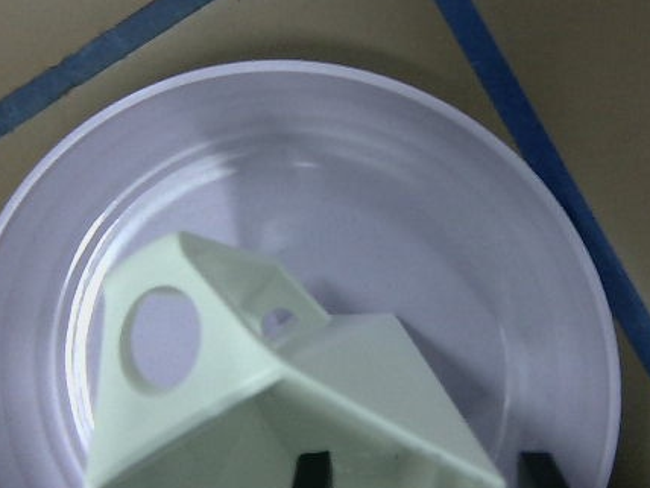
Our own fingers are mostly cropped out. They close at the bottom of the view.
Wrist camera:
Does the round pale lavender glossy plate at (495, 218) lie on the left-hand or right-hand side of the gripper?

right

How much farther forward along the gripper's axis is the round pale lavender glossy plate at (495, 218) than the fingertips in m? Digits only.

0.058

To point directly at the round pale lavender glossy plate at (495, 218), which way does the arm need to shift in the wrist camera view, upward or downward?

up

